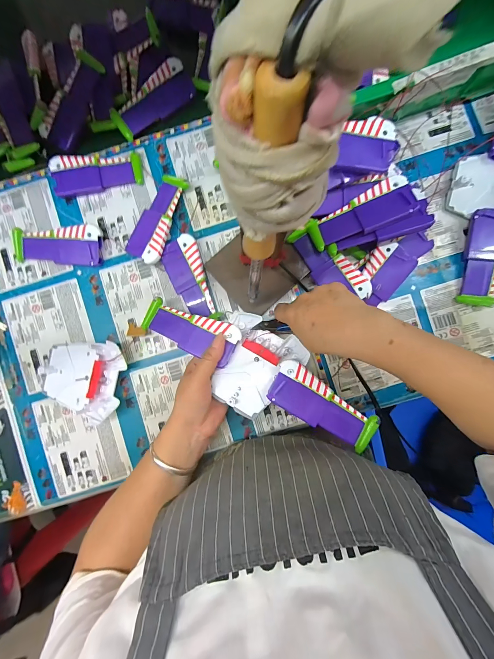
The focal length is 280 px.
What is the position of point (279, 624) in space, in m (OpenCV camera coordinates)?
(0.020, 0.182, 0.171)

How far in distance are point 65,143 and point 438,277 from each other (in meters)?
0.54

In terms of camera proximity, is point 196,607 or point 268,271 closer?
point 196,607

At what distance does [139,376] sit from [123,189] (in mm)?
259

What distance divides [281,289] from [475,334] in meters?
0.26

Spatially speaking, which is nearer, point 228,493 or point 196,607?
point 196,607

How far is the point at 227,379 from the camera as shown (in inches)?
13.00

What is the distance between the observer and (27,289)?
385mm

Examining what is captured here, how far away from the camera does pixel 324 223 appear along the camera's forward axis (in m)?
0.34

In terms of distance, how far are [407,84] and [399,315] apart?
0.840 ft

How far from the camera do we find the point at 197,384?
1.008 ft

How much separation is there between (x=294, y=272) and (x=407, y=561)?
294 millimetres

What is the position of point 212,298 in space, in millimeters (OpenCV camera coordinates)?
(-47, -42, 380)

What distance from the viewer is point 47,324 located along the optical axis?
1.254 ft

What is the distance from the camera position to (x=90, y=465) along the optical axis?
0.38m

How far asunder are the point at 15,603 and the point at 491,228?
1.11 metres

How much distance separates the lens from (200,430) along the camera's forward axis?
12.29 inches

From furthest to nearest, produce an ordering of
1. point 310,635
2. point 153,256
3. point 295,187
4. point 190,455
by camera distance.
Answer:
point 153,256
point 190,455
point 310,635
point 295,187

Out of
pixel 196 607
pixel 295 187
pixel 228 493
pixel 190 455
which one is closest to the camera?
pixel 295 187

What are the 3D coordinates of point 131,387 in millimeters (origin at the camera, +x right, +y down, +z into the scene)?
(-159, 79, 381)

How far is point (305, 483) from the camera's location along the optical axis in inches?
9.66

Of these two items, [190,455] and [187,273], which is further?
[187,273]

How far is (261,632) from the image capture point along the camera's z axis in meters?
0.17
